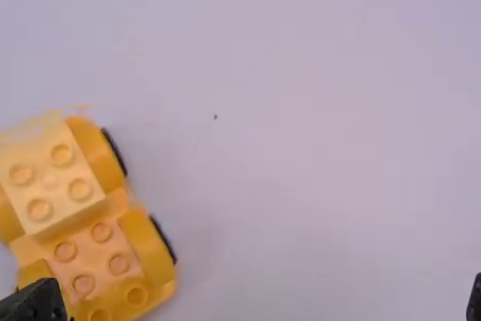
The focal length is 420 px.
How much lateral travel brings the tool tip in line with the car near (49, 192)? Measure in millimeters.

85 to the left

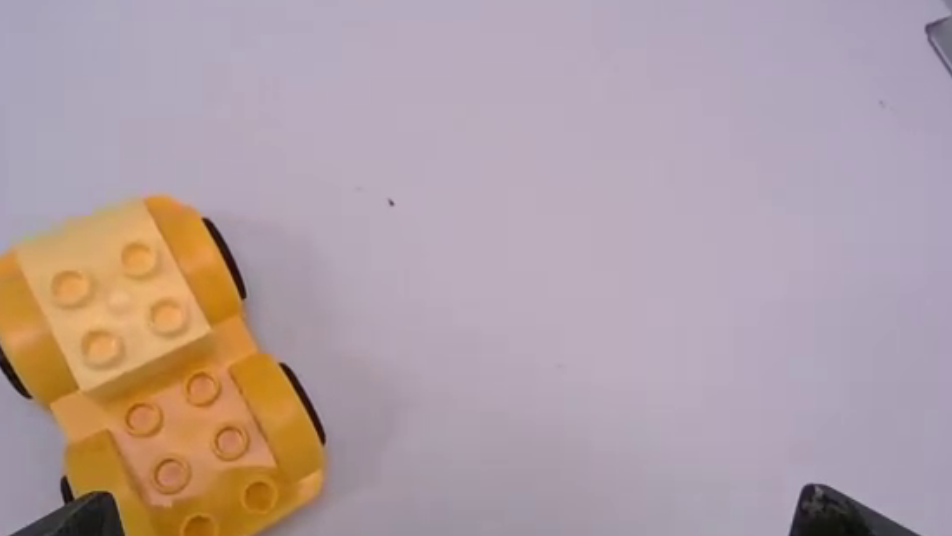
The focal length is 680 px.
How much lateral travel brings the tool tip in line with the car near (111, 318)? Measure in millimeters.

81 to the left

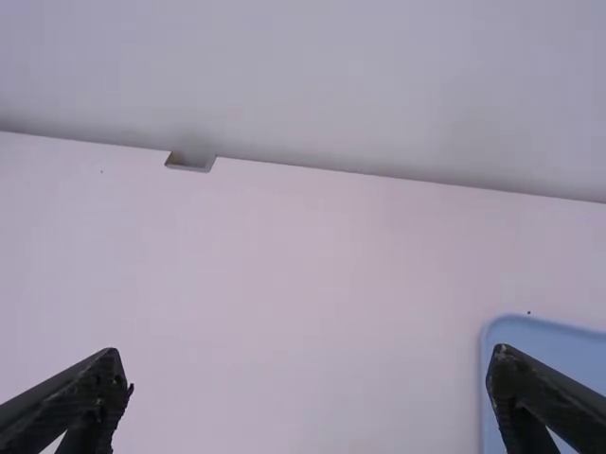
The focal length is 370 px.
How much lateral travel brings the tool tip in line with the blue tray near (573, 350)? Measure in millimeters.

246 to the right

